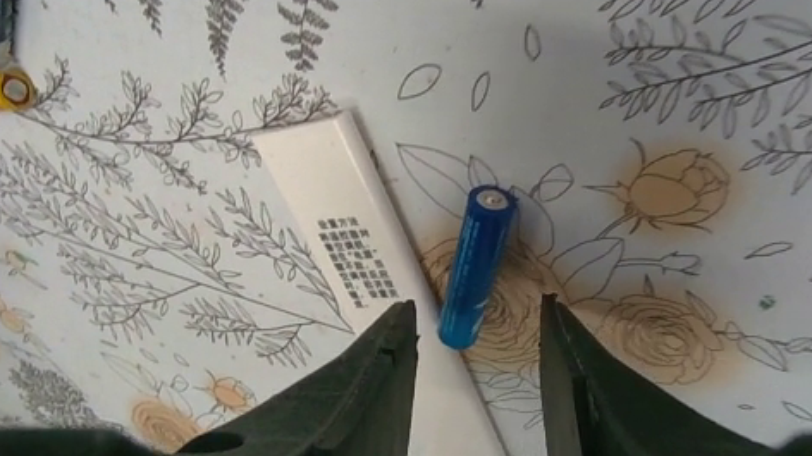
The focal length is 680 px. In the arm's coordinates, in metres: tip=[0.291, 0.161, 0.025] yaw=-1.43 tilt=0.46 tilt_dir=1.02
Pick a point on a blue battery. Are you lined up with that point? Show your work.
Blue battery: at (489, 214)
Going straight down, the gripper lands at: (486, 301)
Gap right in the picture ≈ 0.001 m
Gap up in the picture ≈ 0.023 m
Picture right, in the arm's axes = (cos(yaw), sin(yaw)) = (cos(-1.43), sin(-1.43)) = (0.140, -0.990)
Picture up, in the arm's axes = (-sin(yaw), cos(yaw)) = (0.990, 0.140)
Move = gap right · picture right + gap up · picture up = 0.001 · (0.140, -0.990) + 0.023 · (0.990, 0.140) = (0.023, 0.002) m
New position = tip + move = (0.291, 0.161) + (0.023, 0.002) = (0.314, 0.163) m
Length of the move = √(0.023² + 0.002²) = 0.023 m
Lined up (within 0.02 m)? 0.023 ≥ 0.02, so no
